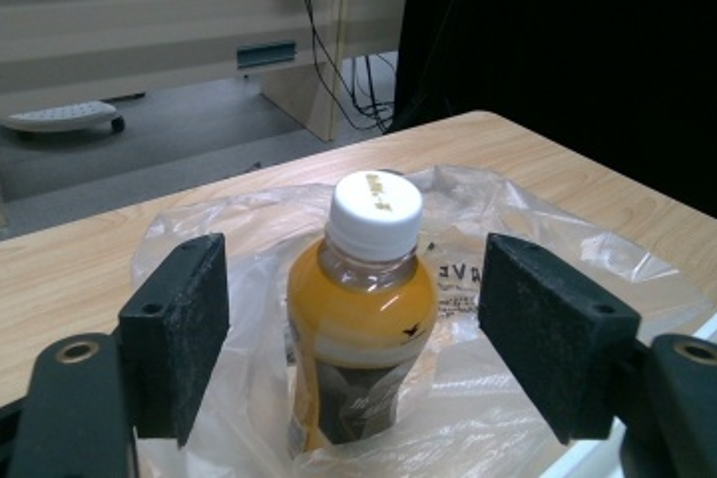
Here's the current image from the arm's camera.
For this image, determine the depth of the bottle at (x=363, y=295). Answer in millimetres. 146 millimetres.
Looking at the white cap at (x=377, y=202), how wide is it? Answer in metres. 0.028 metres.
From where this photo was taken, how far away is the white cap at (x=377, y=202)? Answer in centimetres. 13.6 centimetres.
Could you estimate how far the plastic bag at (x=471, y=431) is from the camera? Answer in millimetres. 155 millimetres.
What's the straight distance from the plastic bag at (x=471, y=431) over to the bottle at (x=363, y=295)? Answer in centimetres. 6.5 centimetres.
